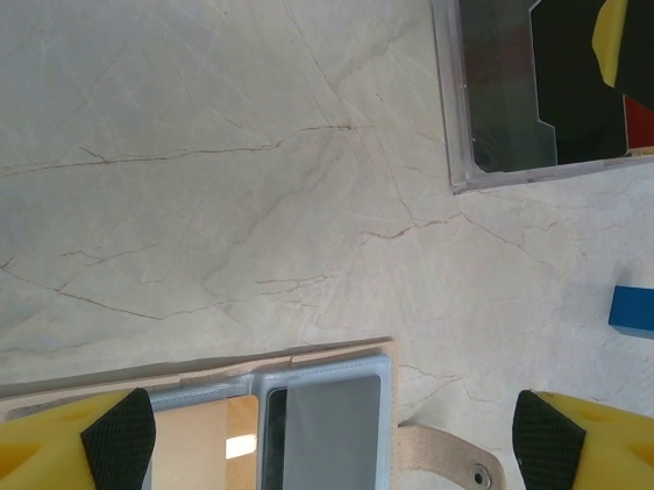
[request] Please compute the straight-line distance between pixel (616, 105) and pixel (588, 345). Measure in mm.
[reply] 198 mm
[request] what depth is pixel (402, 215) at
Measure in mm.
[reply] 211 mm
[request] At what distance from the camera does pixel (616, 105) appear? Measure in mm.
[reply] 198 mm
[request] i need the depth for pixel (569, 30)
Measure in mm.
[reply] 195 mm
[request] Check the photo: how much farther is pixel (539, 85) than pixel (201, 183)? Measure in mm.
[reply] 51 mm
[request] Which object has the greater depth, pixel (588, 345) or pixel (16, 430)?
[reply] pixel (588, 345)
